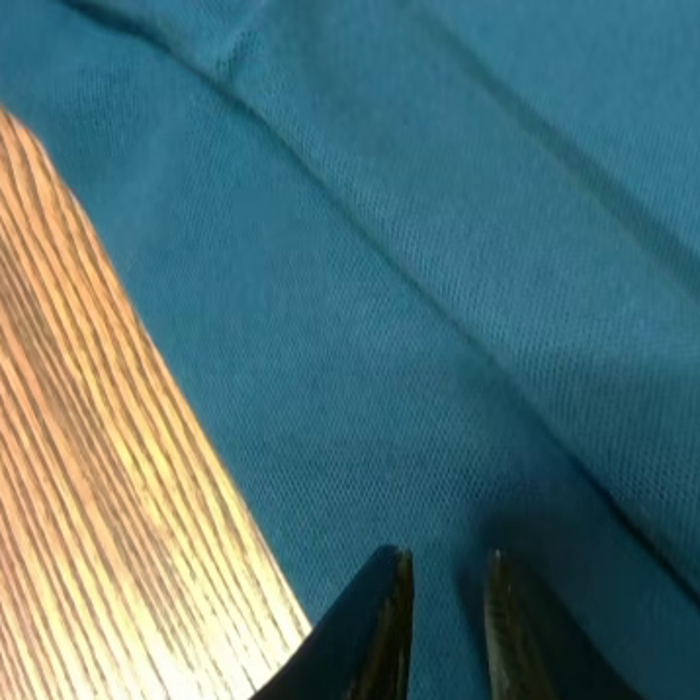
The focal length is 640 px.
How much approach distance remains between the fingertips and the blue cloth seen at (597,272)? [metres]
0.050
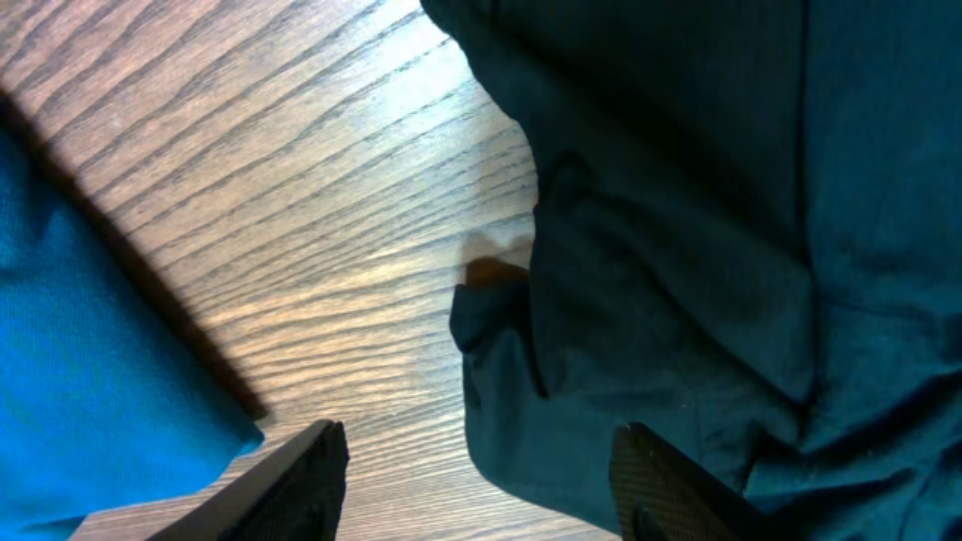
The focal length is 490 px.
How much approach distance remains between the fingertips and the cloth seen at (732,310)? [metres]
0.056
